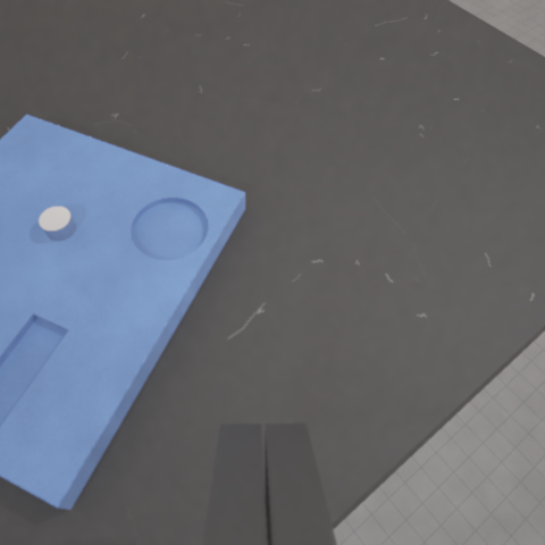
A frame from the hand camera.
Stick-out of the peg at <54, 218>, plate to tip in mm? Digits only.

9

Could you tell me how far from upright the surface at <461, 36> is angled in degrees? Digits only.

90

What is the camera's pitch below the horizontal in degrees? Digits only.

60

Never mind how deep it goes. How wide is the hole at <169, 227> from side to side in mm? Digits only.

38

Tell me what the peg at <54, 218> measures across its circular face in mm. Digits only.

14

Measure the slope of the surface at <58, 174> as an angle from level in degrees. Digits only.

0

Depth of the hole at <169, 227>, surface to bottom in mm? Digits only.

4

